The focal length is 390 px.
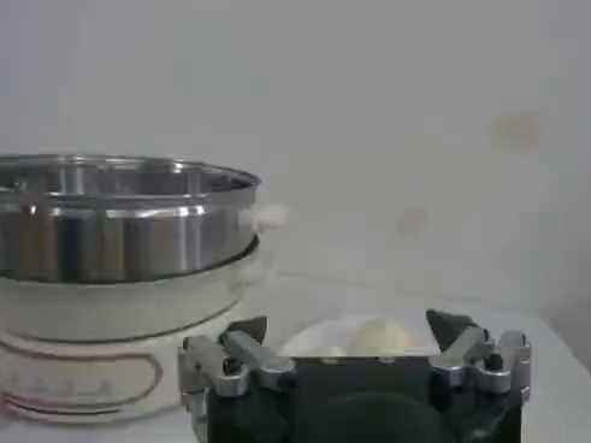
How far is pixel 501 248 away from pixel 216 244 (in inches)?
21.69

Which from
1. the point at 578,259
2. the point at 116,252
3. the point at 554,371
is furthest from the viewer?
the point at 578,259

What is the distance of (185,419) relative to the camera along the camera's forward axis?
1.360ft

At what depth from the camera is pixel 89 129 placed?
831mm

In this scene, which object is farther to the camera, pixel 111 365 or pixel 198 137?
pixel 198 137

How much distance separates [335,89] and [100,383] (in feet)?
1.866

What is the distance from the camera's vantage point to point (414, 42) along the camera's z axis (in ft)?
2.133

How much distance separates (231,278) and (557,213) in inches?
23.23

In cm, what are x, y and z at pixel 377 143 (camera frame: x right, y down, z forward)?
(15.0, -14.2, 70.9)

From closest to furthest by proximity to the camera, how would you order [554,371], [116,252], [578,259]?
1. [116,252]
2. [554,371]
3. [578,259]

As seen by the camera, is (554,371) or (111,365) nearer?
(111,365)

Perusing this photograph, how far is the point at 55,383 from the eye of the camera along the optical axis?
14.59 inches

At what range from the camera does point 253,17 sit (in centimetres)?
71.5

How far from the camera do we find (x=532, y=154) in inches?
25.38

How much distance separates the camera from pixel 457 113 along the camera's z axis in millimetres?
659

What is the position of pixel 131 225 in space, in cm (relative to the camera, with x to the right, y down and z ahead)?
(-13.6, 0.4, 34.1)

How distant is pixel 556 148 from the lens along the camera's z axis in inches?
24.96

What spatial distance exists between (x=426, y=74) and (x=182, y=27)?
1.491ft

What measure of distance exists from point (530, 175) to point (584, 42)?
8.74 inches

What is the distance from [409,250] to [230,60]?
1.605 feet

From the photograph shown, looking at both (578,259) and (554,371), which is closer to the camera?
(554,371)

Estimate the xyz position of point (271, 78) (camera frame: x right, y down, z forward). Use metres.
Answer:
(-0.043, -0.263, 0.733)

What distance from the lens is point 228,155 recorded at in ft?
2.581
